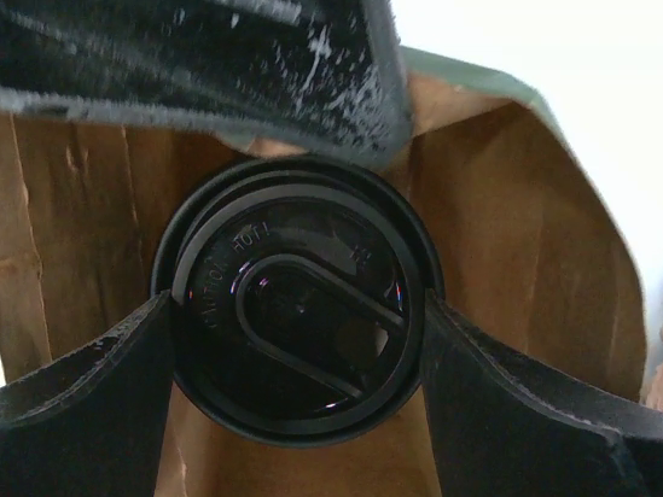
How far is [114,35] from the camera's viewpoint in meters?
0.074

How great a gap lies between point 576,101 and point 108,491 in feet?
2.069

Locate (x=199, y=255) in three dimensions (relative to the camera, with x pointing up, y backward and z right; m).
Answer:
(-0.002, -0.137, -0.035)

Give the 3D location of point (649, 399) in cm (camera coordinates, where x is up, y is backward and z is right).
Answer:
(-12.8, -44.9, 26.7)

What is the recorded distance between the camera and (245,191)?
13.8 centimetres

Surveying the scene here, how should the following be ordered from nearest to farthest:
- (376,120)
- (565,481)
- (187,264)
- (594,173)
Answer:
(565,481)
(376,120)
(187,264)
(594,173)

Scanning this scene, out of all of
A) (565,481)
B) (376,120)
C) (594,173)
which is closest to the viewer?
(565,481)

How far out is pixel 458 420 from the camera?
10.6cm

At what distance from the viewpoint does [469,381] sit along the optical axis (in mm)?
99

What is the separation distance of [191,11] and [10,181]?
0.060 meters

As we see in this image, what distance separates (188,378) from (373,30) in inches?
3.98

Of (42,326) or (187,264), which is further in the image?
(187,264)

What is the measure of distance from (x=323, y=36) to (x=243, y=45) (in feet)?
0.040

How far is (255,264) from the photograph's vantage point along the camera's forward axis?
13.7 centimetres

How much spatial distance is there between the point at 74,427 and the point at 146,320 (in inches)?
1.77

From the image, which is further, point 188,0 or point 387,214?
point 387,214

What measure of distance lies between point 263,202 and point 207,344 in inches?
1.64

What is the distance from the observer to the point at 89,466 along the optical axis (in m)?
0.078

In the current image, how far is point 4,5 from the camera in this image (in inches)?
2.60

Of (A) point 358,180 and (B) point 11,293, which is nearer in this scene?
(B) point 11,293

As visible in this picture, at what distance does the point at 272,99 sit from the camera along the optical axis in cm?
8.7

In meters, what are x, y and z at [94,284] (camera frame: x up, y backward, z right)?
(-0.010, -0.139, -0.065)

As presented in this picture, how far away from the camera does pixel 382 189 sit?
141 millimetres
